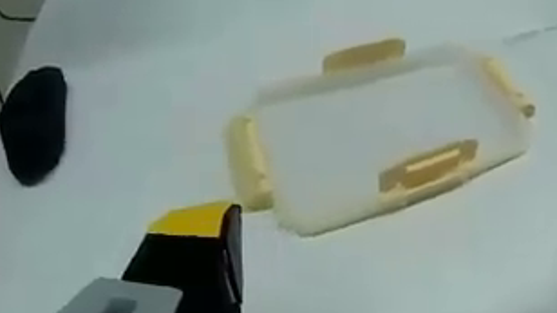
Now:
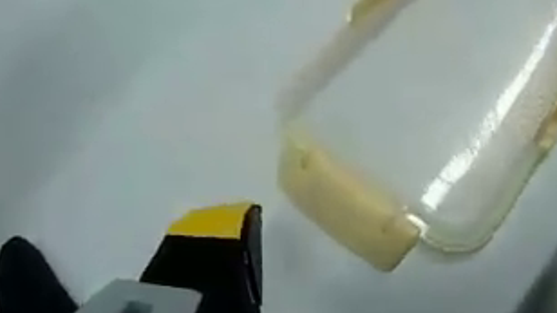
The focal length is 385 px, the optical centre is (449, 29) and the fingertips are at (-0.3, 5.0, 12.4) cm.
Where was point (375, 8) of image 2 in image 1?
[341, 69]
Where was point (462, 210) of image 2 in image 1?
[309, 209]
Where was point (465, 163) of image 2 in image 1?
[332, 185]
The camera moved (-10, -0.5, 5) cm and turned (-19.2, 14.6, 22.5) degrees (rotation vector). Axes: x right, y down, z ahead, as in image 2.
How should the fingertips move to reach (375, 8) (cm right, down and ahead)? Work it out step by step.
Match in image 1: (341, 69)
Lens distortion: small
Without the rotation = (341, 69) rotated by (19.2, -14.6, -22.5) degrees = (227, 3)
Disparity in x = 227 - 375 = -148 px
Pixels from centre = 227 - 449 = -222 px
Depth = (focal length * move right - pixels from centre * move ahead) / disparity = (385 * (-10) - (-222) * 5) / (-148) = (-3850 - (-1110)) / (-148) = -2740 / (-148) = 18.5 cm
Right of the camera = (x - centre x) * depth / focal length = (375 - 449) * 18.5 / 385 = -3.6 cm
Down from the camera = (y - centre y) * depth / focal length = (8 - 29) * 18.5 / 385 = -1.0 cm
From the fingertips = (right, down, depth) - fingertips = (-3.6, -1.0, 18.5) - (-0.3, 5.0, 12.4) = (-3.3, -6.0, 6.1) cm
Is that point where the fingertips would close? no
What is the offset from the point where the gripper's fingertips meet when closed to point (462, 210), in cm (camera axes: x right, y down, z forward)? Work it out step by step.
Match in image 1: (309, 209)
Lens distortion: large, but it mostly cancels out here
Without the rotation = (309, 209) rotated by (19.2, -14.6, -22.5) degrees = (270, 138)
Disparity in x = 270 - 462 = -192 px
Pixels from centre = 270 - 449 = -179 px
Depth = (focal length * move right - pixels from centre * move ahead) / disparity = (385 * (-10) - (-179) * 5) / (-192) = (-3850 - (-895)) / (-192) = -2955 / (-192) = 15.4 cm
Right of the camera: about 0.6 cm
Down from the camera: about 7.9 cm
From the fingertips = (right, down, depth) - fingertips = (0.6, 7.9, 15.4) - (-0.3, 5.0, 12.4) = (0.9, 2.9, 3.0) cm
Is that point where the fingertips would close? no
